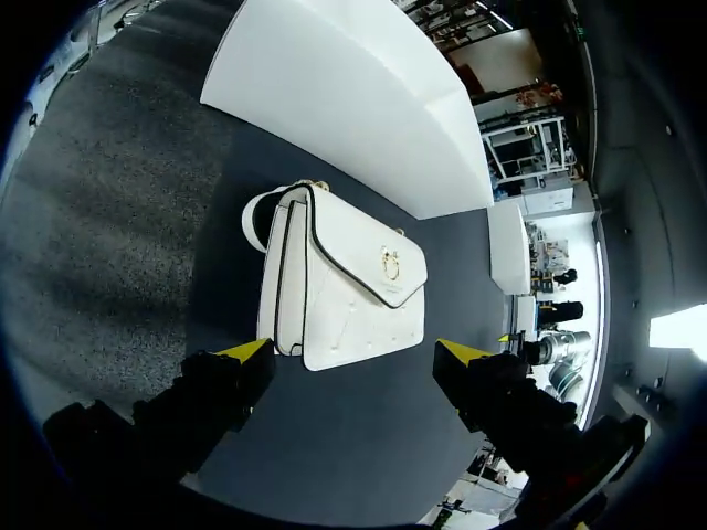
What's the camera depth reading for the spot at (286, 91)? No need to be exact.

159 mm.

If you measured from the camera, would the spot at (506, 124) or the spot at (347, 289) be closer?

The spot at (347, 289).

what is distance of the spot at (394, 97) to the camera
No need to be exact.

159 mm.

How far does the camera sit from the spot at (412, 337)? No need to be exact.

261 mm.

